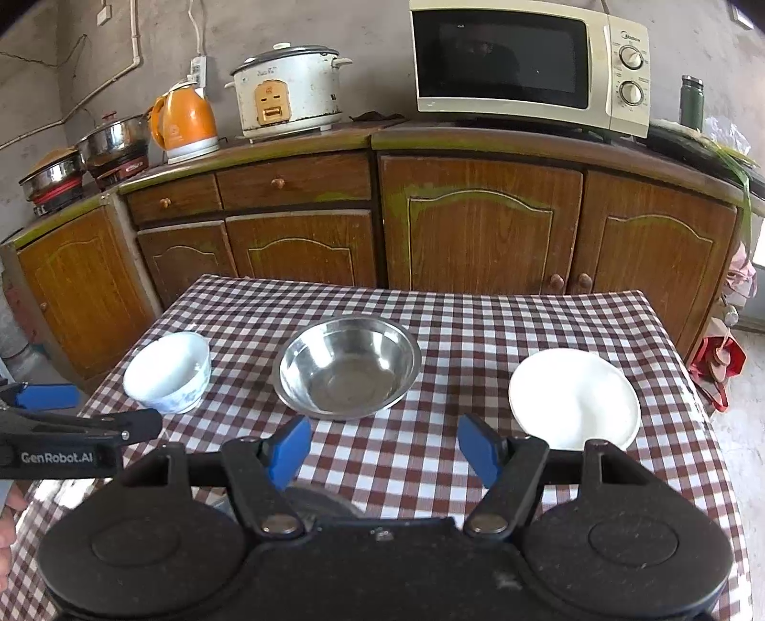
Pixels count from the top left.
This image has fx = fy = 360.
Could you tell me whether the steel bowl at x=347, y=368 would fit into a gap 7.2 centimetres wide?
No.
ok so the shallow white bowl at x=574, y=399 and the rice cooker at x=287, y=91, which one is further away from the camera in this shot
The rice cooker.
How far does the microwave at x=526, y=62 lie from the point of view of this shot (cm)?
Around 46.1 centimetres.
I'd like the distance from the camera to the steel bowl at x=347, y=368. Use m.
Around 0.453 metres.
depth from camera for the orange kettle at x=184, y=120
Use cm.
Around 73.0 centimetres.
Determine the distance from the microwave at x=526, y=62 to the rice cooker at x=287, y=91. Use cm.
Around 51.1 centimetres.
